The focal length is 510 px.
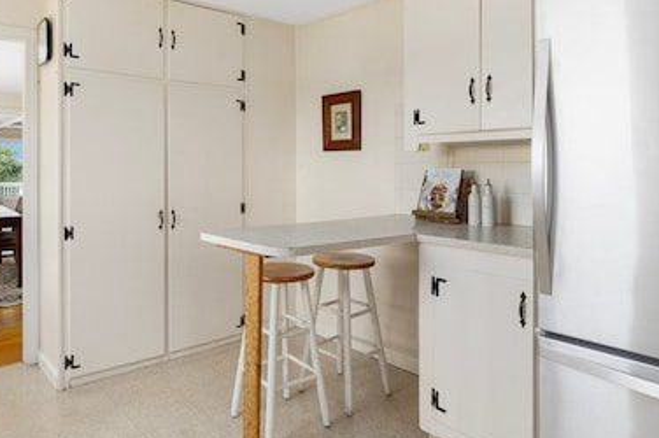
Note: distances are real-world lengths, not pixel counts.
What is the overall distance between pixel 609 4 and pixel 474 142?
134 centimetres

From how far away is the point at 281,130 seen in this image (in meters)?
3.72

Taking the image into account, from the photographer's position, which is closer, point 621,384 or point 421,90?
point 621,384

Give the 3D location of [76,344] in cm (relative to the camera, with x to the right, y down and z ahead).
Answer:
(-141, 69, 278)

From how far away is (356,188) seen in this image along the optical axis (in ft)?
11.2

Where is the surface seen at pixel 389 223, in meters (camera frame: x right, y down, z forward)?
(0.28, 0.01, 2.52)

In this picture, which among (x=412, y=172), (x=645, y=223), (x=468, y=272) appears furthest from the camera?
(x=412, y=172)

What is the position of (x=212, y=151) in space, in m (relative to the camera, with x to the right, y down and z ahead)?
(-0.79, -0.46, 3.32)

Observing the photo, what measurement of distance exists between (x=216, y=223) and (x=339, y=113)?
3.70 ft

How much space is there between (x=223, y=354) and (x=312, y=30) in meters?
2.35

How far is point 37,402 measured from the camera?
2599 mm

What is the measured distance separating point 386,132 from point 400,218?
0.67 meters

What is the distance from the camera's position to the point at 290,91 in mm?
3751

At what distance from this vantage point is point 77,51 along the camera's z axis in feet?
8.65

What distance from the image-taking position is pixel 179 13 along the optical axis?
9.96 feet

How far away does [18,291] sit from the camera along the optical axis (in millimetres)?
4762

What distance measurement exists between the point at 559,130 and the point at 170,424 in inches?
82.1

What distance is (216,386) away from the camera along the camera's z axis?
2853 mm

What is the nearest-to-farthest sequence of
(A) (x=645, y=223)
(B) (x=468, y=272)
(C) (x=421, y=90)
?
(A) (x=645, y=223)
(B) (x=468, y=272)
(C) (x=421, y=90)

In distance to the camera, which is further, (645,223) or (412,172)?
(412,172)

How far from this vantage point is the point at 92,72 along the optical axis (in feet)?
8.86

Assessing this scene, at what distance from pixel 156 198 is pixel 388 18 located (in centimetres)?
182
